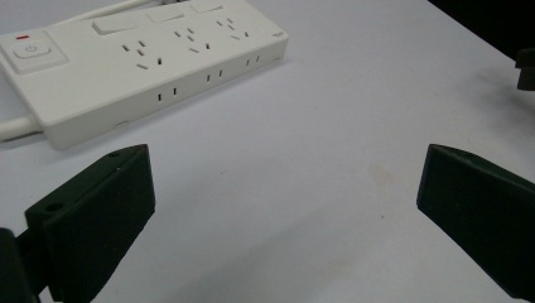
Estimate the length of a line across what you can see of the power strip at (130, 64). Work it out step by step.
True size: about 20.9 cm
Opposite edges: (20, 95), (276, 25)
Size in the image = sqrt((276 - 20)^2 + (95 - 25)^2) = 265 px
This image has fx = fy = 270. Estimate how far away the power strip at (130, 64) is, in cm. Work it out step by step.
Depth = focal length * true size / size in the image = 270 * 20.9 / 265 = 21.3 cm
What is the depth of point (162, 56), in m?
0.205
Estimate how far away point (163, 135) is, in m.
0.194
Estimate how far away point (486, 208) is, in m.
0.070
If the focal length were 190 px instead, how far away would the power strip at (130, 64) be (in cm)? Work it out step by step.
Depth = focal length * true size / size in the image = 190 * 20.9 / 265 = 15.0 cm
